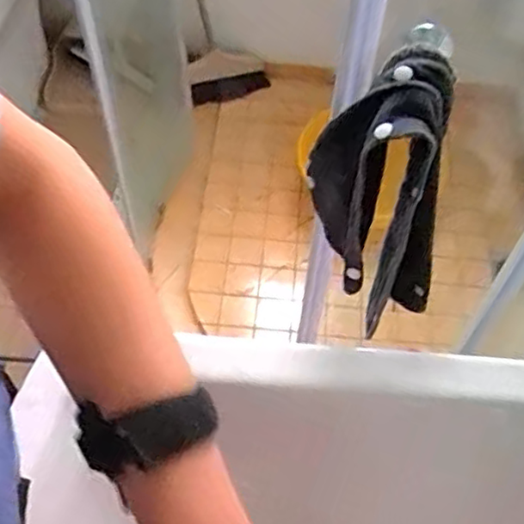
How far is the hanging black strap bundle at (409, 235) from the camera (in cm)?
54.3
